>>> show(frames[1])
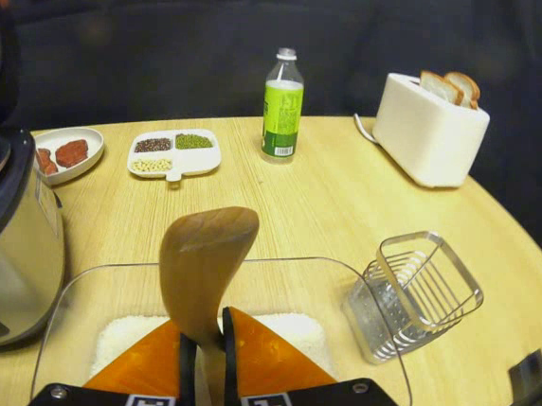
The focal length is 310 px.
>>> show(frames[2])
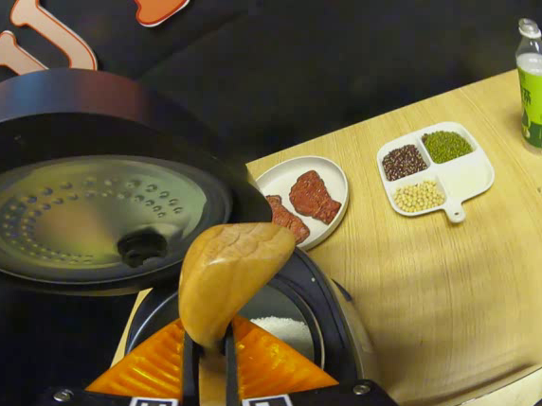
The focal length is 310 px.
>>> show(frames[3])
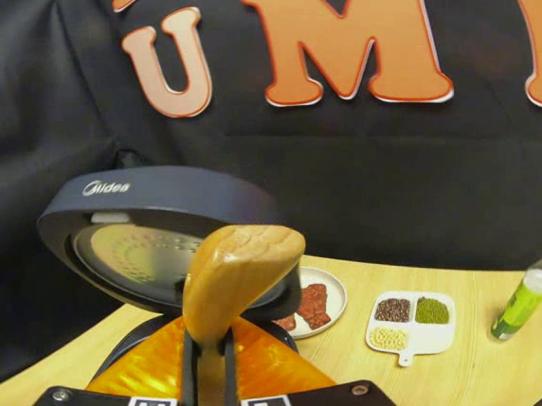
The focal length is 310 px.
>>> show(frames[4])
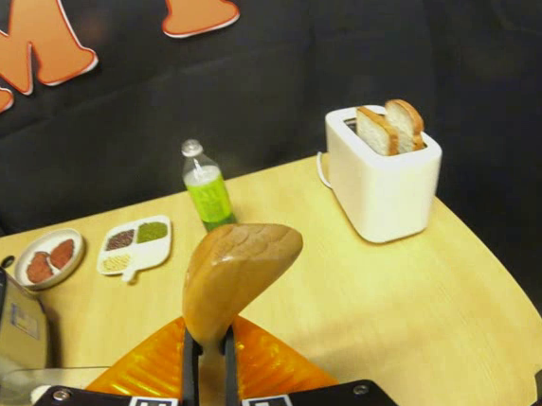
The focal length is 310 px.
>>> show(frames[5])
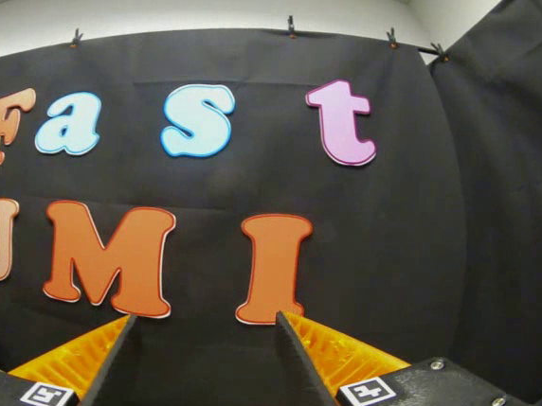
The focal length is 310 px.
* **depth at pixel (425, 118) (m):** 0.862
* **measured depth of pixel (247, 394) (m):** 0.610
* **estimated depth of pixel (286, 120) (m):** 0.791
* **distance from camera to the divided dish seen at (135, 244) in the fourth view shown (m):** 0.529
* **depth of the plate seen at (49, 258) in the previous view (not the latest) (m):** 0.523
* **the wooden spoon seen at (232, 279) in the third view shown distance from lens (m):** 0.096
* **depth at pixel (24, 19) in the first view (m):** 0.375
